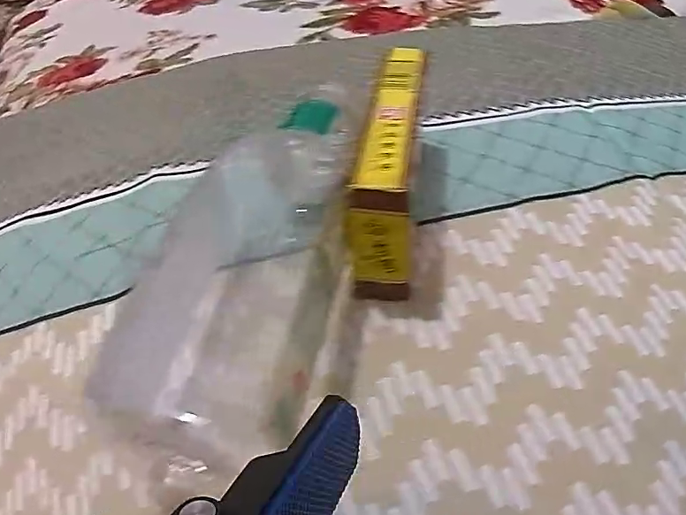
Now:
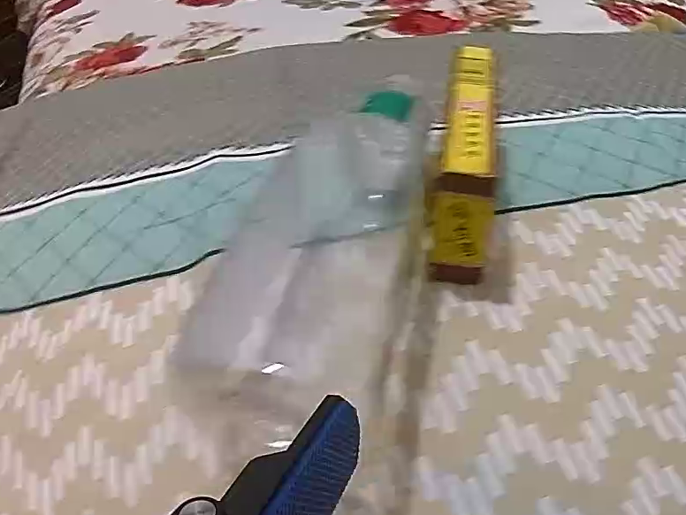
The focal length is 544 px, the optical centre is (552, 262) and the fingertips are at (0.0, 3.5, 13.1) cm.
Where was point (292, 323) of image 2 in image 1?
[219, 349]
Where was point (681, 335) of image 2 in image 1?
[623, 347]
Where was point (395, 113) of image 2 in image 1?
[316, 126]
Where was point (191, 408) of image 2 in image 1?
[122, 439]
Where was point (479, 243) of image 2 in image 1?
[400, 259]
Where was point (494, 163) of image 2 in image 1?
[409, 174]
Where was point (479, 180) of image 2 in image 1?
[391, 195]
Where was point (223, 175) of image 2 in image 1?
[160, 195]
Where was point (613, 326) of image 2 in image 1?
[548, 339]
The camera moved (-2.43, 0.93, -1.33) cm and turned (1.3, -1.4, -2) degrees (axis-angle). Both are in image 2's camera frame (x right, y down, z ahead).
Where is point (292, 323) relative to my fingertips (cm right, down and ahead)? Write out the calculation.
In image 1: (219, 349)
Lens distortion: too large to triangulate
Depth by eye ≈ 17.9 cm
Right of the camera ≈ -9.3 cm
Down from the camera ≈ 2.2 cm
Offset = (right, down, depth) − fingertips = (-9.3, 2.2, 17.9) − (0.0, 3.5, 13.1) = (-9.3, -1.3, 4.8) cm
Would the fingertips close on that exact spot? no
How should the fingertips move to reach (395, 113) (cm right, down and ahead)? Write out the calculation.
In image 1: (316, 126)
Lens distortion: too large to triangulate
Depth by eye ≈ 23.3 cm
Right of the camera ≈ -7.1 cm
Down from the camera ≈ -6.8 cm
Offset = (right, down, depth) − fingertips = (-7.1, -6.8, 23.3) − (0.0, 3.5, 13.1) = (-7.1, -10.3, 10.2) cm
Would the fingertips close on that exact spot? no
